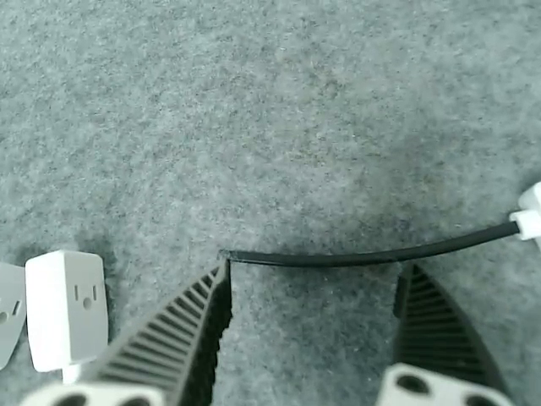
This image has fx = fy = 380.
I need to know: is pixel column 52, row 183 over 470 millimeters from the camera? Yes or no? No.
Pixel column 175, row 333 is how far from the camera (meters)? 0.094
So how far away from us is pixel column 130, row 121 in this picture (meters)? 0.197
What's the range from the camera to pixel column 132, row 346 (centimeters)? 9.0
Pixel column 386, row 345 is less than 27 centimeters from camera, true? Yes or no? Yes.
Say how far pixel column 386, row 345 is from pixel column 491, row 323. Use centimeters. 3.9
